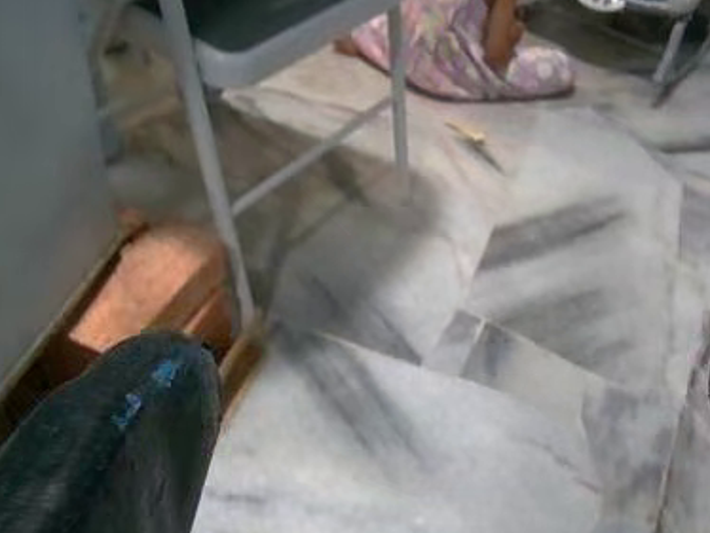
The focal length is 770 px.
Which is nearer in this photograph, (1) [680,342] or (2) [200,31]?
(2) [200,31]

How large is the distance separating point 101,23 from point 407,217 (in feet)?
1.926

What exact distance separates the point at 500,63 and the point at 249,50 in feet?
2.686

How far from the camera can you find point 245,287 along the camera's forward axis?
102.3cm

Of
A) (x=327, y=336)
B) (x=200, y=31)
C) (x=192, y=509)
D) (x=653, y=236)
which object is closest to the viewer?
(x=192, y=509)

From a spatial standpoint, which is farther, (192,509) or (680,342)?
(680,342)

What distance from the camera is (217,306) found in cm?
94.6

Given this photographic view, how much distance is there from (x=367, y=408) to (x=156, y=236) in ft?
1.125

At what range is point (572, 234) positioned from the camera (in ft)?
4.346

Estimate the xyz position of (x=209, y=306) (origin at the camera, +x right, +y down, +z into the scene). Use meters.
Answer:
(-0.171, 0.049, 0.931)

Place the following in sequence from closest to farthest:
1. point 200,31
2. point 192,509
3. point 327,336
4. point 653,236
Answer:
point 192,509, point 200,31, point 327,336, point 653,236

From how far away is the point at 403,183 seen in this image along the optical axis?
1339 millimetres

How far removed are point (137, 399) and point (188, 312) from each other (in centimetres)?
82.9

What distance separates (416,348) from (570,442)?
250mm

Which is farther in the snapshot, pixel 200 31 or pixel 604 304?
pixel 604 304

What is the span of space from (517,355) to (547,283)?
17.4cm

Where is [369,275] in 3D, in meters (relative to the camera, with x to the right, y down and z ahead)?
(0.023, 0.017, 1.191)

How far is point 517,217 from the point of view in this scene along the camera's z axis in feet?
4.386

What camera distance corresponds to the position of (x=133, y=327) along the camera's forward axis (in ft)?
2.674

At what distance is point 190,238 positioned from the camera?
919 mm

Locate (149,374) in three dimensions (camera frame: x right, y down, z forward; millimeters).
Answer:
(-22, 12, 86)

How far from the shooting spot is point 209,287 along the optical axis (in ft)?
3.017

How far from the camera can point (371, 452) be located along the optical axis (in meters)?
0.961
